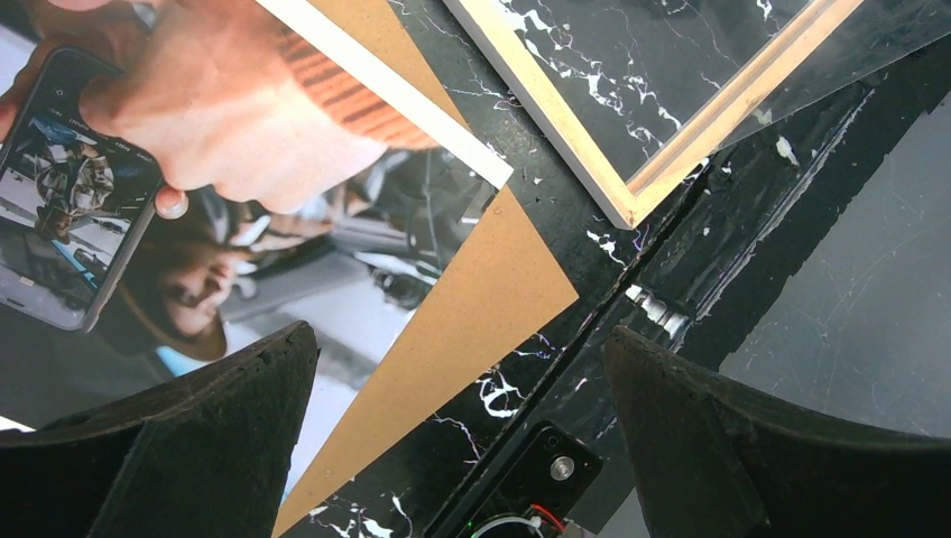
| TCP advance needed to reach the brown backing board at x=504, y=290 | 11.8 cm. |
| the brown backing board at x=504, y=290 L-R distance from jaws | 2.7 cm to the right. |
